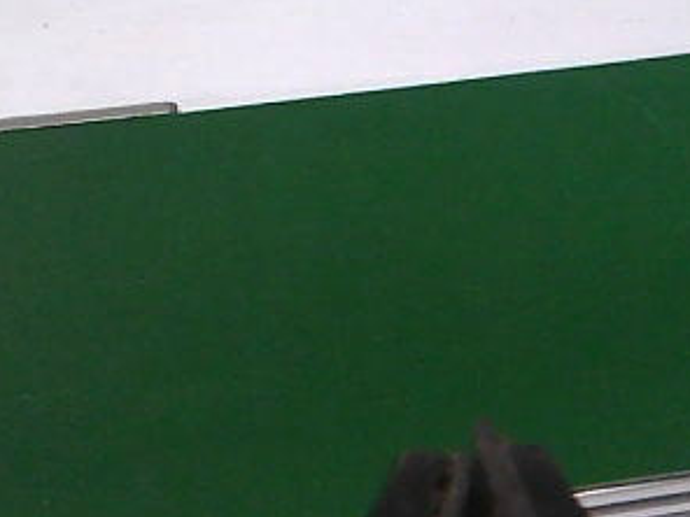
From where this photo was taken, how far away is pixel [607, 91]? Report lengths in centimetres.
36.9 centimetres.

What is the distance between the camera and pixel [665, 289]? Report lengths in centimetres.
32.2 centimetres.

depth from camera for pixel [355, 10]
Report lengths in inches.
19.8 inches.

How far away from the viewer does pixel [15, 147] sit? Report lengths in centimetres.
36.8 centimetres.

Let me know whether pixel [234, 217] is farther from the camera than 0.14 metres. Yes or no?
Yes.

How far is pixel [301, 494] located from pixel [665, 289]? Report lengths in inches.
4.7 inches.

